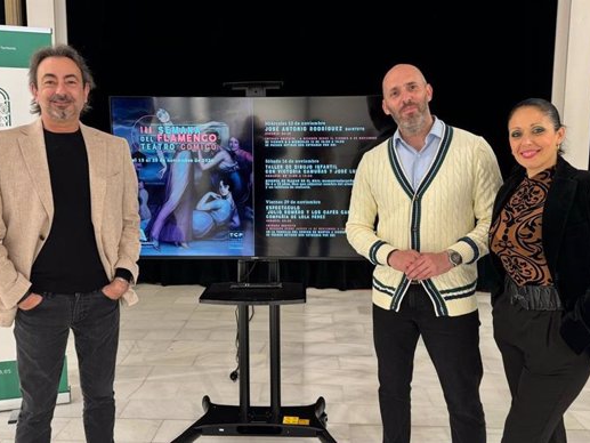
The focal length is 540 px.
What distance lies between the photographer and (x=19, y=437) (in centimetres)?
185

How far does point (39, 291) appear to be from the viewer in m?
1.80

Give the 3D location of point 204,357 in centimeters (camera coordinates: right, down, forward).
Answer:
(-63, 95, 370)

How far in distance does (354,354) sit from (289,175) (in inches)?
72.4

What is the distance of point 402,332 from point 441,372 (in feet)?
0.62

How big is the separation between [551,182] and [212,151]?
141cm

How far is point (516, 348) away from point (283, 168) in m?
1.24

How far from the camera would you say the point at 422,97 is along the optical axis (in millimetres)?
1870

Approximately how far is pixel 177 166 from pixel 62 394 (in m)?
1.49

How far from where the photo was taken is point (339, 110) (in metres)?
2.41

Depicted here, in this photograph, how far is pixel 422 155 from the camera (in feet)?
6.28

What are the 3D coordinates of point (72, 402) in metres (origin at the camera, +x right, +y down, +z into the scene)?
(-1.23, 1.00, 2.94)

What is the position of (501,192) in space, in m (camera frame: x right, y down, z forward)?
(0.65, -0.09, 1.69)

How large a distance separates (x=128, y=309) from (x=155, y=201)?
278 cm

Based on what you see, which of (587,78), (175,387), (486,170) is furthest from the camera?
(587,78)

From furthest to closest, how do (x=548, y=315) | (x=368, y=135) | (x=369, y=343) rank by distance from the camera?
(x=369, y=343) > (x=368, y=135) > (x=548, y=315)

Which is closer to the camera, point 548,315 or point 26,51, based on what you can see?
point 548,315

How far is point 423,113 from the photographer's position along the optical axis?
188 centimetres

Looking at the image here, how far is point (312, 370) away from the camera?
11.5 feet

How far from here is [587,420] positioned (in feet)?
9.26

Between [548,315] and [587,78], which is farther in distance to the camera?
[587,78]

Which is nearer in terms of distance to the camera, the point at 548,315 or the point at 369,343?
the point at 548,315

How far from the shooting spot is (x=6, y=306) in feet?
5.74
